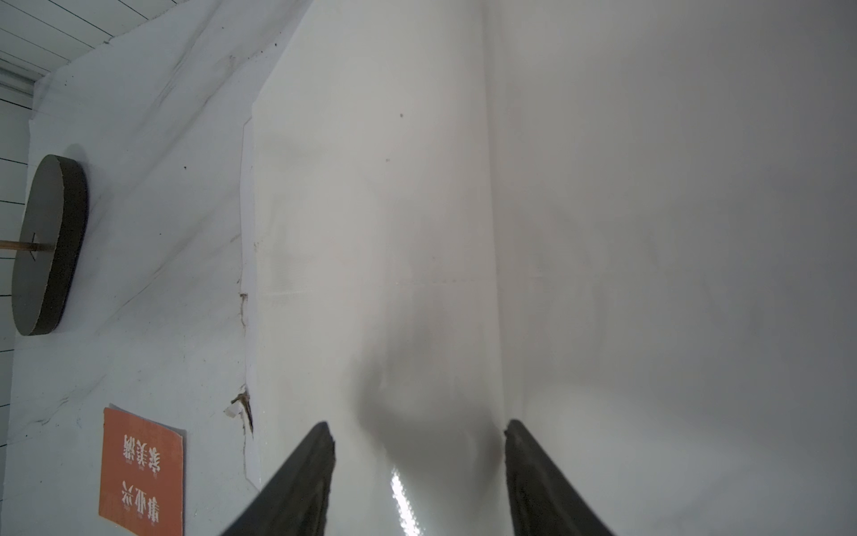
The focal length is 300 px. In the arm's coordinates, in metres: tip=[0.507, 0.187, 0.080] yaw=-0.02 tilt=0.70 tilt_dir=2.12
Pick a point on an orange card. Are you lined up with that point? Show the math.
Orange card: pixel (141, 501)
Where the gripper would land, going straight down: (466, 392)
Gap right in the picture ≈ -0.311 m
Gap up in the picture ≈ -0.131 m
Picture right, in the arm's axes = (cos(yaw), sin(yaw)) = (cos(-0.02), sin(-0.02)) = (1.000, -0.020)
Picture up, in the arm's axes = (-sin(yaw), cos(yaw)) = (0.020, 1.000)
Move = gap right × picture right + gap up × picture up = -0.311 × (1.000, -0.020) + (-0.131) × (0.020, 1.000) = (-0.314, -0.125) m
Target = tip + move = (0.507, 0.187) + (-0.314, -0.125) = (0.193, 0.062) m
Distance to move = √((-0.314)² + (-0.125)²) = 0.338 m
Lined up (within 0.02 m)? 0.338 ≥ 0.02, so no
